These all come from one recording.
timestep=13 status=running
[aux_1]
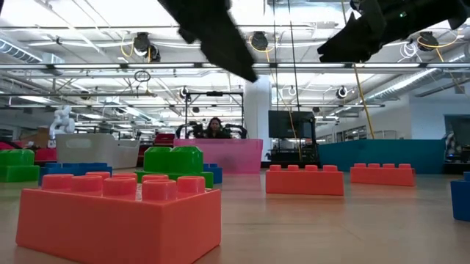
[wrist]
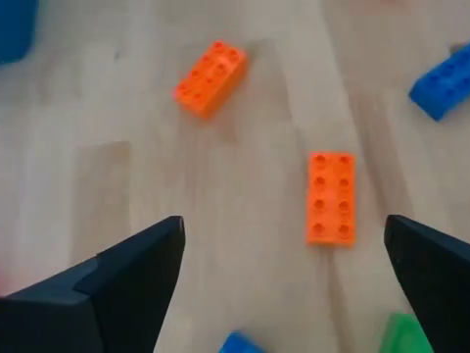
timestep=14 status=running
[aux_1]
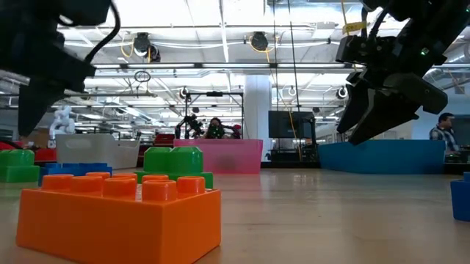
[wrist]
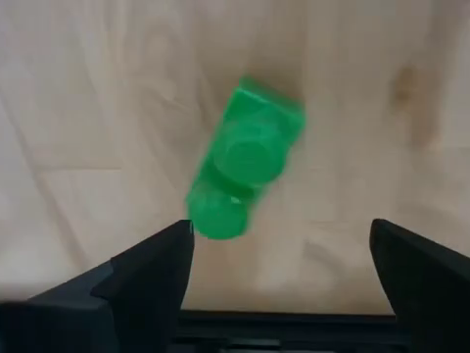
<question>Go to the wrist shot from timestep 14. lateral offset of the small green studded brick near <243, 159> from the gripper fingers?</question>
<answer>1.5 centimetres left</answer>
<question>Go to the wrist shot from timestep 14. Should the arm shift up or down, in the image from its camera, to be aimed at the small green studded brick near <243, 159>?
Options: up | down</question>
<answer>up</answer>
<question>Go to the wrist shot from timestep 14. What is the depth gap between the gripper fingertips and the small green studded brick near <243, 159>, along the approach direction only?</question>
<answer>1.7 centimetres</answer>
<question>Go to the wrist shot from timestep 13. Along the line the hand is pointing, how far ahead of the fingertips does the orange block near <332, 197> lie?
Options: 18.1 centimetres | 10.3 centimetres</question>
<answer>10.3 centimetres</answer>
